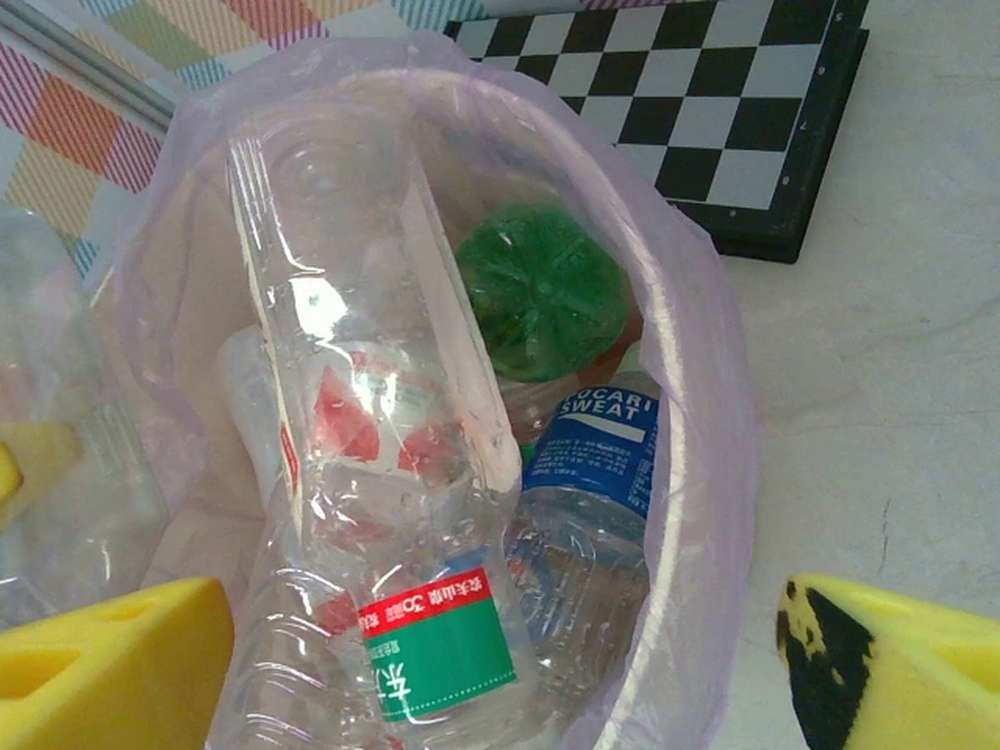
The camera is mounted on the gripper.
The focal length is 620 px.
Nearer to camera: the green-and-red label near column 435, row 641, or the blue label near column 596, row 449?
The green-and-red label is closer.
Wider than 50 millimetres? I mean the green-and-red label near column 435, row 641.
No.
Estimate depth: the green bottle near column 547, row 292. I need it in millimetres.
Looks like 196 millimetres.
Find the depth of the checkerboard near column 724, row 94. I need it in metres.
The depth is 0.425 metres.
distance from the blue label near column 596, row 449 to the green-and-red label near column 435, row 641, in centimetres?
~9.5 centimetres
